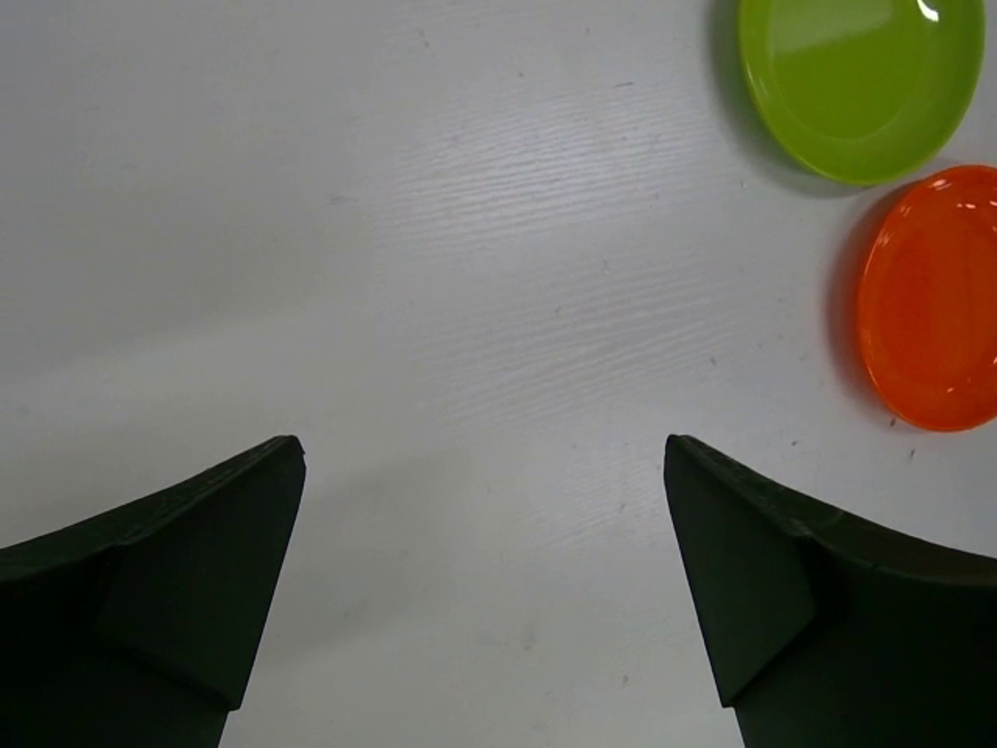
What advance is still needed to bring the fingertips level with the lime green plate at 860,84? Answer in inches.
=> roughly 9.5 inches
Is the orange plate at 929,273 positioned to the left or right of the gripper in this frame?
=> right
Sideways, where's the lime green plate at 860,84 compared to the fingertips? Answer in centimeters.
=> right by 19.7 centimeters
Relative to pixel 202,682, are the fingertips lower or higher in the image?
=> higher
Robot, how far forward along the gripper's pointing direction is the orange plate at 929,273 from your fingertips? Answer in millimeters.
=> roughly 184 millimeters
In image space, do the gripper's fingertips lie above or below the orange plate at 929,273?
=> below
